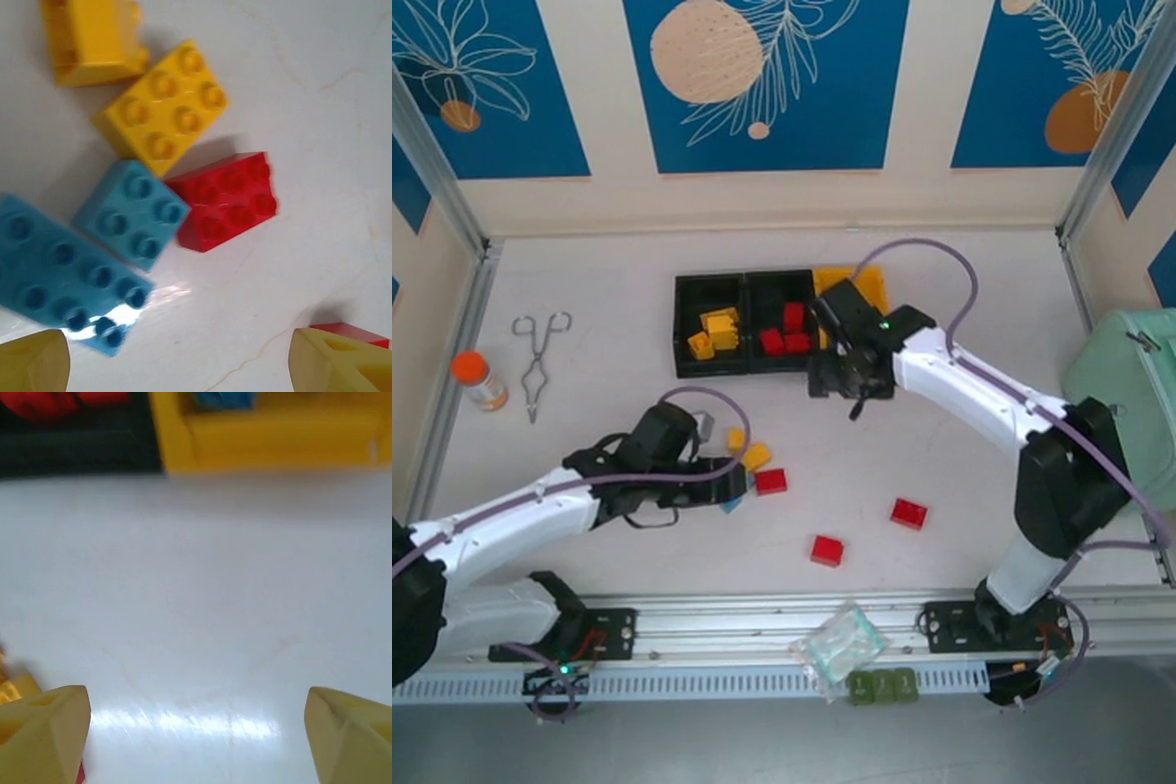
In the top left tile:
For the fingers to line up with the long blue lego at x=50, y=275, the hand should shift 4.1 cm left.
The approach depth from the fingertips to the long blue lego at x=50, y=275 is about 2.6 cm.
